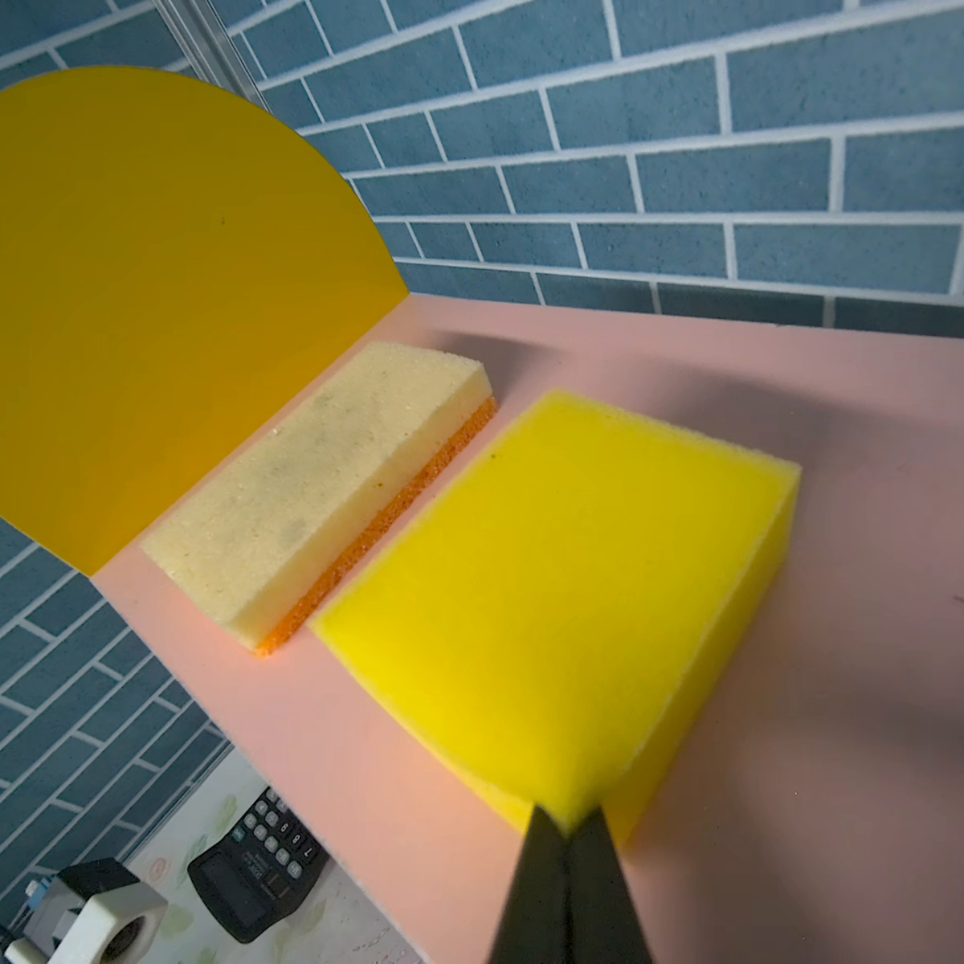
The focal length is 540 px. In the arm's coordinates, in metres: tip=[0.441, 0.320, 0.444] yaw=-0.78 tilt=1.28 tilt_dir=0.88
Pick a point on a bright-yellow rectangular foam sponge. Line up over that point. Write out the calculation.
Bright-yellow rectangular foam sponge: pixel (559, 586)
Spot straight below the gripper: (553, 814)
Error right in the image ≈ 0.006 m
Error up in the image ≈ 0.034 m
Image right, in the arm's axes = (cos(yaw), sin(yaw)) = (cos(-0.78), sin(-0.78)) = (0.711, -0.703)
Image up, in the arm's axes = (-sin(yaw), cos(yaw)) = (0.703, 0.711)
Move = error right × image right + error up × image up = 0.006 × (0.711, -0.703) + 0.034 × (0.703, 0.711) = (0.028, 0.020) m
Goal = tip + move = (0.441, 0.320) + (0.028, 0.020) = (0.469, 0.340) m
Distance to move = √(0.028² + 0.020²) = 0.034 m
Lined up before moving (within 0.02 m)? 0.034 ≥ 0.02, so no
